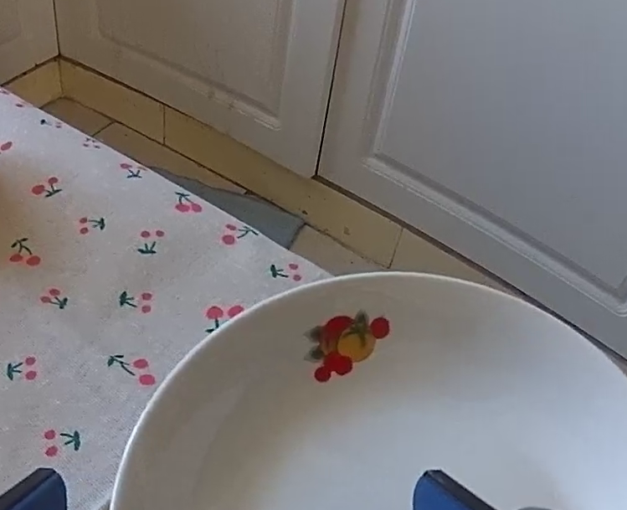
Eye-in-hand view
In camera coordinates, pixel (141,148) has a depth of 1.165 meters.
Given pixel (108,224) and pixel (102,69), the farther one from the lens is pixel (102,69).
The nearer to the camera, of pixel (19,68) and pixel (107,204), is pixel (107,204).
